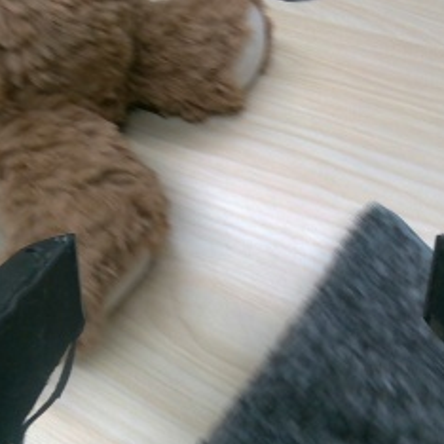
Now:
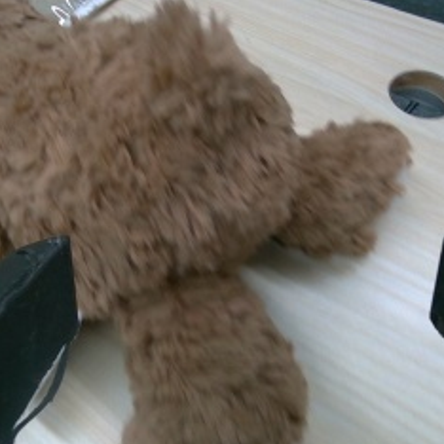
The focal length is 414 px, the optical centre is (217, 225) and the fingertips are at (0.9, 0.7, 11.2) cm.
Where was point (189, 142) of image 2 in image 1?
out of view
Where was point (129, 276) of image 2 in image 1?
out of view
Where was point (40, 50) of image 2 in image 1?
out of view
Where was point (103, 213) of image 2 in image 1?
out of view
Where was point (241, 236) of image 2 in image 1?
[80, 55]
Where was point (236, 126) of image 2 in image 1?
out of view
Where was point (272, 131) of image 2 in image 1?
out of view
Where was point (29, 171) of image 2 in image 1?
out of view
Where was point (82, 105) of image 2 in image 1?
out of view
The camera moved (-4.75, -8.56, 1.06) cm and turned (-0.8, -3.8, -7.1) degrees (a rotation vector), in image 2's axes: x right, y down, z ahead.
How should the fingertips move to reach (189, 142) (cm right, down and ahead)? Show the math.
In image 1: out of view, so can't triangulate
Depth ≈ 14.7 cm
Right of the camera = (x − centre x) × depth / focal length = (189 − 217) × 14.7 / 414 = -1.0 cm
Down from the camera = (y − centre y) × depth / focal length = (142 − 225) × 14.7 / 414 = -2.9 cm
Offset = (right, down, depth) − fingertips = (-1.0, -2.9, 14.7) − (0.9, 0.7, 11.2) = (-1.9, -3.6, 3.5) cm
Between the fingers? no
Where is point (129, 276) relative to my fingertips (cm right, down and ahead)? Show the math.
In image 1: out of view, so can't triangulate
Depth ≈ 15.8 cm
Right of the camera = (x − centre x) × depth / focal length = (129 − 217) × 15.8 / 414 = -3.4 cm
Down from the camera = (y − centre y) × depth / focal length = (276 − 225) × 15.8 / 414 = 1.9 cm
Offset = (right, down, depth) − fingertips = (-3.4, 1.9, 15.8) − (0.9, 0.7, 11.2) = (-4.3, 1.2, 4.6) cm
Between the fingers? no
